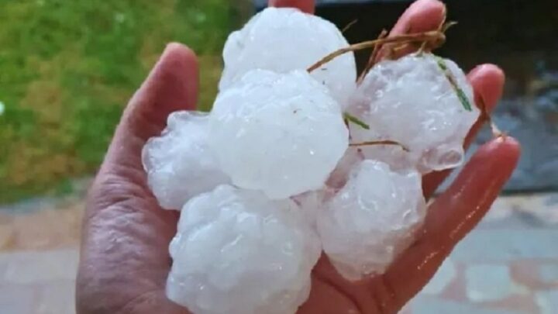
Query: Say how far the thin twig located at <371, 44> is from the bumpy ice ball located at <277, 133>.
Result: 57 mm.
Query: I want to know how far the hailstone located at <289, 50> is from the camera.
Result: 481 mm.
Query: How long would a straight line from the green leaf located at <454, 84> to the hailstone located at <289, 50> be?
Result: 56 mm.
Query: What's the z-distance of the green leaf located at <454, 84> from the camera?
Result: 477 mm.
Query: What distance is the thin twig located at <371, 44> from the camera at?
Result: 478 mm.
